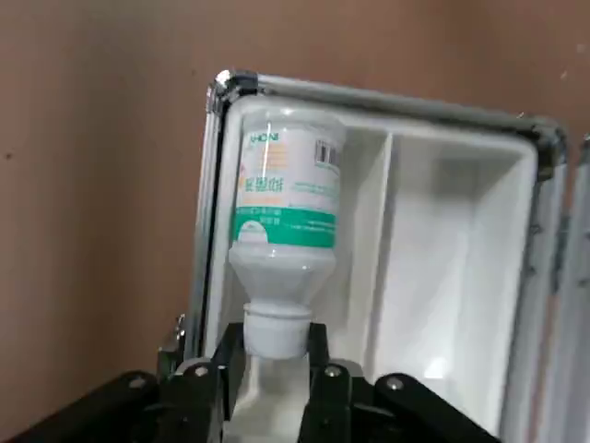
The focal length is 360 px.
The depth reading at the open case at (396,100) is fifteen centimetres.
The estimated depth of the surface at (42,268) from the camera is twenty-five centimetres.
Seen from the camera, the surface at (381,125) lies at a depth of sixteen centimetres.
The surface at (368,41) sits twenty-six centimetres from the camera.
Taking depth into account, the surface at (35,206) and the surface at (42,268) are four centimetres apart.
